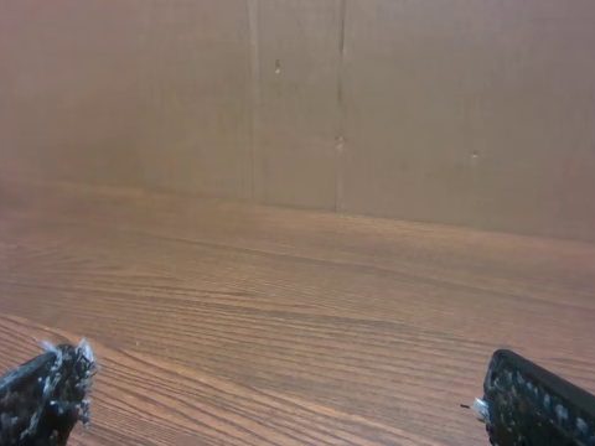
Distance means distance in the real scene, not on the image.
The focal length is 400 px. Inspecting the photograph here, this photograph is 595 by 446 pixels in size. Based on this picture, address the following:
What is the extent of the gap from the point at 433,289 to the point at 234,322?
224 millimetres

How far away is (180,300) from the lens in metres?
0.444

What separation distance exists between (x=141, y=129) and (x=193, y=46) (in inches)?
7.52

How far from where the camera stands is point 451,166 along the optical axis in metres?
0.578

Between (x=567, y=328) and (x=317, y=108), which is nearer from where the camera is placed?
(x=567, y=328)

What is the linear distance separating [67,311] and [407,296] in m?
0.370

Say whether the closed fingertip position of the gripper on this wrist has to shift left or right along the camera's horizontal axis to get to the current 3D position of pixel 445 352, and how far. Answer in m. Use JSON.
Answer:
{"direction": "right", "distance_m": 0.136}

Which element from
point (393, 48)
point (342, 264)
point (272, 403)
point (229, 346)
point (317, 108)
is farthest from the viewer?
point (317, 108)

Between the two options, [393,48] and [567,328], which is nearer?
[567,328]

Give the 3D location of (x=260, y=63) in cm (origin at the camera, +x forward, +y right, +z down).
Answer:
(61.4, -5.6, -24.5)

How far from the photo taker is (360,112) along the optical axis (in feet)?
1.945

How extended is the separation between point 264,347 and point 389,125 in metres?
0.371

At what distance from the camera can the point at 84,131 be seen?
785 millimetres

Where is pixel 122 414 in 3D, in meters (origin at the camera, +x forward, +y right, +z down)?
(0.309, -0.136, 0.149)

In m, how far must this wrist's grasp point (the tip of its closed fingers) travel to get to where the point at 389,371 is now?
0.280

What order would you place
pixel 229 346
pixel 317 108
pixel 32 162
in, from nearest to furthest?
pixel 229 346, pixel 317 108, pixel 32 162

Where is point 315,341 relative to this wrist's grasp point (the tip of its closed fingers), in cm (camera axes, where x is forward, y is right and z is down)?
(28.7, 1.9, 7.8)

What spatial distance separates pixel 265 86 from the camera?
625mm

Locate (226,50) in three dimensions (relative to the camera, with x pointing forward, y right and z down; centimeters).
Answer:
(62.4, -11.2, -27.0)

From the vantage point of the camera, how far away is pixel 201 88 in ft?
2.177

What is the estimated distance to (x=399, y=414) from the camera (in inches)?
12.05

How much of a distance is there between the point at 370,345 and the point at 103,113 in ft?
2.163

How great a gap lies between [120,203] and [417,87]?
20.80 inches

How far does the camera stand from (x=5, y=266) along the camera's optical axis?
1.692 ft

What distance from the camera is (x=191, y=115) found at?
69.0cm

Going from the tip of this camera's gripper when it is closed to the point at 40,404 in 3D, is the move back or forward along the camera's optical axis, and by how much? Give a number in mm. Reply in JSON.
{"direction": "back", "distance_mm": 21}
